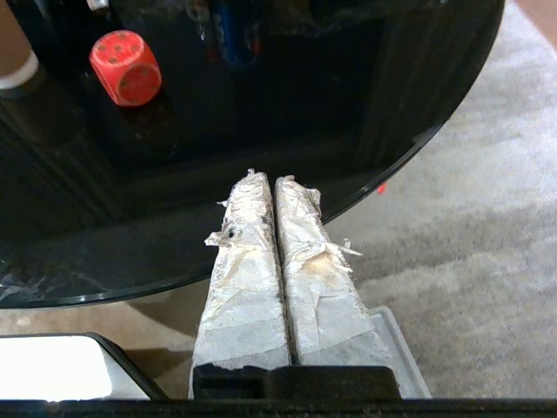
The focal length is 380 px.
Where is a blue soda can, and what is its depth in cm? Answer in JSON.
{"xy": [243, 39], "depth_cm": 39.1}
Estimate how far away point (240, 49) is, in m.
0.385
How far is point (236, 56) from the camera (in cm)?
38.1
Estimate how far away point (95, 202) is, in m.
0.319
